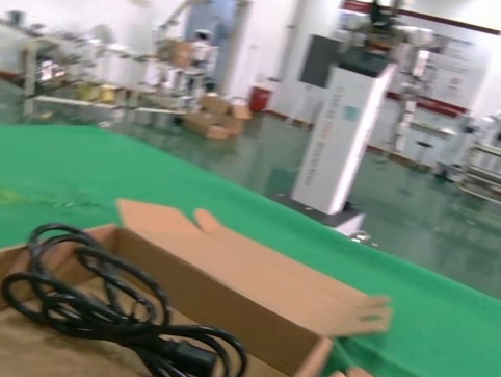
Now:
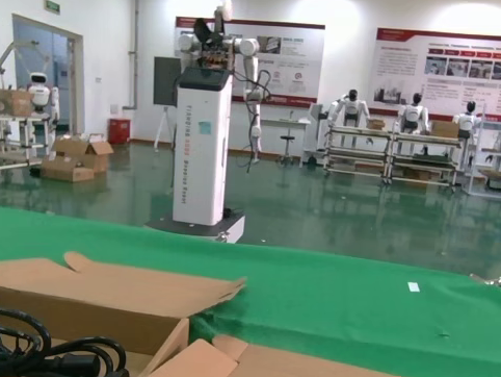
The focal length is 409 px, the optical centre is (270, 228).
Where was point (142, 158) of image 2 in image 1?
[274, 131]
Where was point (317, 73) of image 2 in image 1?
[477, 82]
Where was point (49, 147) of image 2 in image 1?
[196, 100]
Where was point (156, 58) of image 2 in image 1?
[312, 36]
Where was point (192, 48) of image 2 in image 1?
[360, 28]
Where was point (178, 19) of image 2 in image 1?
[344, 0]
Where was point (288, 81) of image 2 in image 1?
[442, 85]
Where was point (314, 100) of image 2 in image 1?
[464, 111]
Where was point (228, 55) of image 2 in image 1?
[394, 42]
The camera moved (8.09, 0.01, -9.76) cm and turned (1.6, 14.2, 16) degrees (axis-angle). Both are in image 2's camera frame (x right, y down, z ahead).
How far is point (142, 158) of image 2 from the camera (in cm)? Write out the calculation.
Match in image 1: (274, 131)
Lens distortion: small
With the camera's turn undone = (274, 131) rotated by (-1.6, -14.2, -16) degrees = (146, 157)
Disparity in x = 146 - 142 = 4 px, too small to triangulate
Depth ≈ 621.2 cm
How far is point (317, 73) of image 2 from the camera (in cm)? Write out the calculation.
Match in image 1: (477, 82)
Lens distortion: small
With the camera's turn undone = (477, 82) rotated by (-1.6, -14.2, -16) degrees = (320, 71)
Disparity in x = 320 - 317 = 3 px, too small to triangulate
Depth ≈ 629.2 cm
